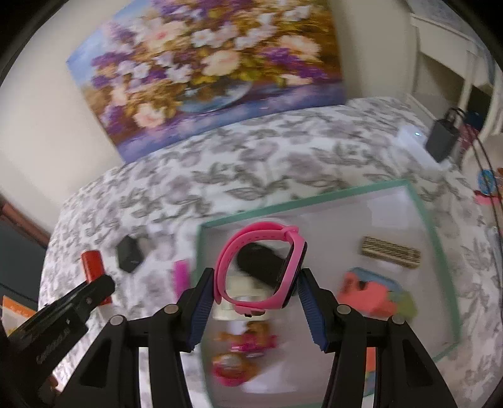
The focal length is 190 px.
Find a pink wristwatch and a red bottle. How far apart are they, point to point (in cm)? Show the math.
Pink wristwatch: pixel (226, 260), depth ≈ 11.9 cm
Red bottle: pixel (91, 267), depth ≈ 12.2 cm
Difference across the image ≈ 12.7 cm
Depth difference = 12.2 − 11.9 = 0.3 cm
Total distance = √(difference across the image² + depth difference²) = √(12.7² + 0.3²) = 12.7 cm
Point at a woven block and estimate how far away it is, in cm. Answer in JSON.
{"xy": [389, 253], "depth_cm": 17.7}
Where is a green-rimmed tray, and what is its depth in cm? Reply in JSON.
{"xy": [283, 207], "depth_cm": 23.2}
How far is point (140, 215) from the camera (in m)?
0.325
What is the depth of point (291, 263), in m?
0.108
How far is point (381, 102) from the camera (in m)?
0.332
